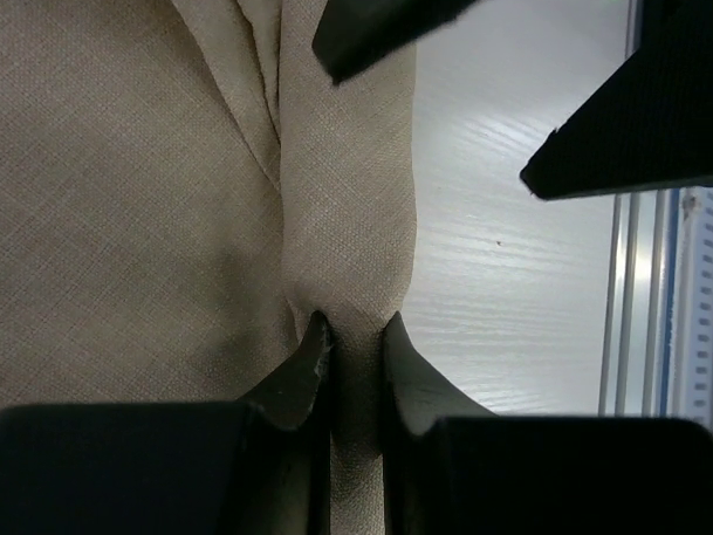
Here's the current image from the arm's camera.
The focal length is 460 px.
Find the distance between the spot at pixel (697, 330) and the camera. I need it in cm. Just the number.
30.1
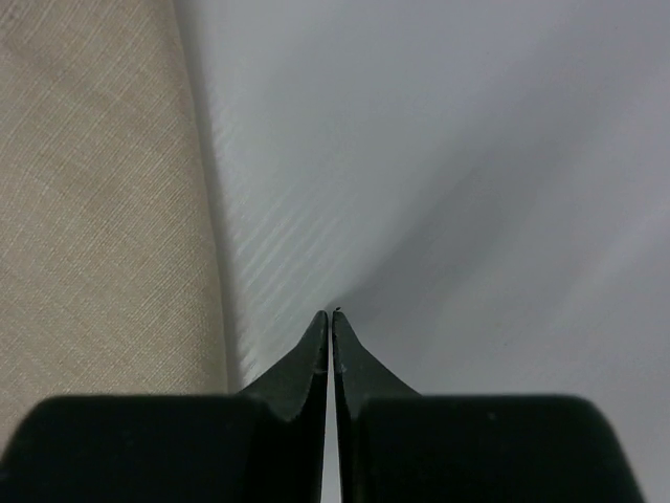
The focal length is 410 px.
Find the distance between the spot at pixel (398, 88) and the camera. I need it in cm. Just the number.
13.1
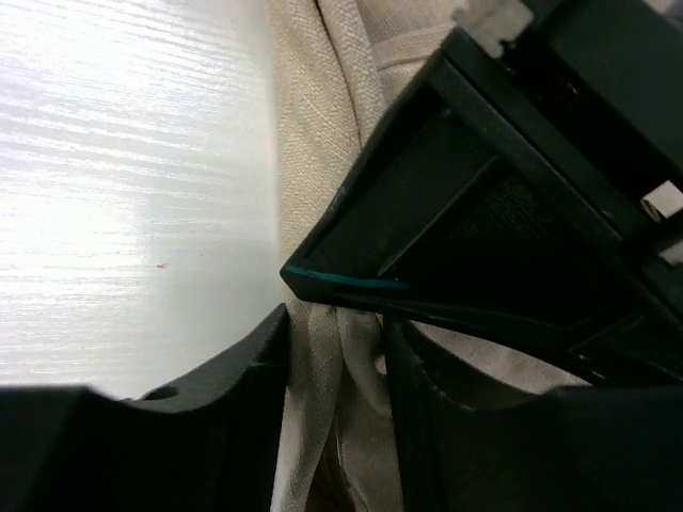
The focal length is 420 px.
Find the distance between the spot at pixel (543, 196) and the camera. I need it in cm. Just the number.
7.3
